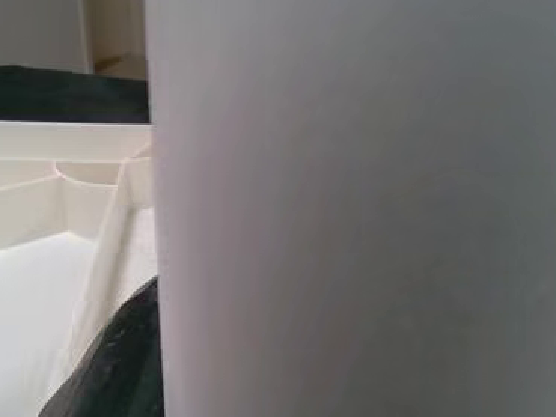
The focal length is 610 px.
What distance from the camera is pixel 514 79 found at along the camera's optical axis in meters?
0.046

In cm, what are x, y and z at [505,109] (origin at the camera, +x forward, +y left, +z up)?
(4.6, -1.7, 0.7)

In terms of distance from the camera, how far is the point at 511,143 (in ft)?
0.156

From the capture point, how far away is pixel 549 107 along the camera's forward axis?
4.7 cm

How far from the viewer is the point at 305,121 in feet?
0.159

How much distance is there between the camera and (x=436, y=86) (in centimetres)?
4.5

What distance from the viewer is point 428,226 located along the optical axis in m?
0.049

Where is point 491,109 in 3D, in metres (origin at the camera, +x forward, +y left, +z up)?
(0.046, -0.016, 0.007)

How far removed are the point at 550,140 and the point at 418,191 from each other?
0.011 meters

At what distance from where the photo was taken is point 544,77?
1.81 inches

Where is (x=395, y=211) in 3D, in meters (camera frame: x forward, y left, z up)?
(0.048, -0.009, 0.000)

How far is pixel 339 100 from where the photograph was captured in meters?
0.047

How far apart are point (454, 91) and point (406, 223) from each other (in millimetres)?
11

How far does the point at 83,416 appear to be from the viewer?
0.060 m
